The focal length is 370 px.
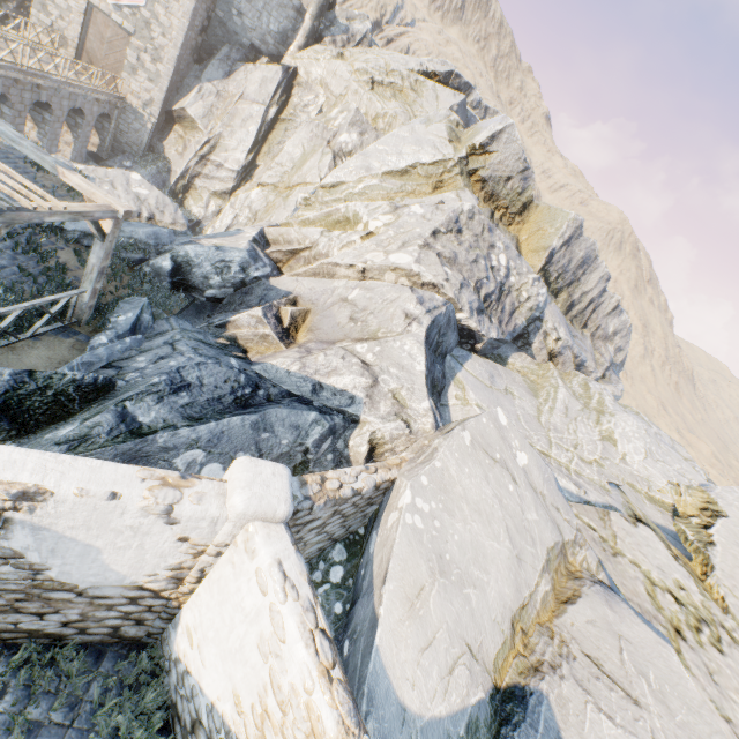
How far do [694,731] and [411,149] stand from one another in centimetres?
2298

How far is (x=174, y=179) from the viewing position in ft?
89.9

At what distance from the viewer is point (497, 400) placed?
11375 mm

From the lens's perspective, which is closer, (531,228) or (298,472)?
(298,472)

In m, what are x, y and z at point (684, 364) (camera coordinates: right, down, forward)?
(53.36, -0.88, 62.66)

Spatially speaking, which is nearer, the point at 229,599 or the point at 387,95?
the point at 229,599

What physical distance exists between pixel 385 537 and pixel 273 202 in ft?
73.3

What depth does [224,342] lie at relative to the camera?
382 inches

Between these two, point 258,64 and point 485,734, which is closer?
point 485,734

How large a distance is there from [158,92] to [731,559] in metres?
39.1

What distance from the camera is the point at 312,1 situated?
88.8 ft

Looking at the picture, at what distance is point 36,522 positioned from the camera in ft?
10.9

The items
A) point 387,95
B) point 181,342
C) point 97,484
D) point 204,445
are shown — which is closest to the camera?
point 97,484

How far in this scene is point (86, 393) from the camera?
6145 millimetres

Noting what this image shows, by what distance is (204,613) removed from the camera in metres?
4.35

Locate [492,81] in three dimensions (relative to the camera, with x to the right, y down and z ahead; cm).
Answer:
(2550, -5974, 7662)

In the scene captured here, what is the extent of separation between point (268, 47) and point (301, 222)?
912 inches

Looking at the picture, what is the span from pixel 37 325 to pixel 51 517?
6237mm

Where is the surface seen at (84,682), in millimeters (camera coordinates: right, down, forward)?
(-3451, 3801, 4480)

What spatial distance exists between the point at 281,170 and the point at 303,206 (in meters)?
4.91

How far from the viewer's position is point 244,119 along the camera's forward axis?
89.6 ft

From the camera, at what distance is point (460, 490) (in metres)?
5.86

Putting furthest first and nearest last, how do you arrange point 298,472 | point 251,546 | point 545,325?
point 545,325
point 298,472
point 251,546
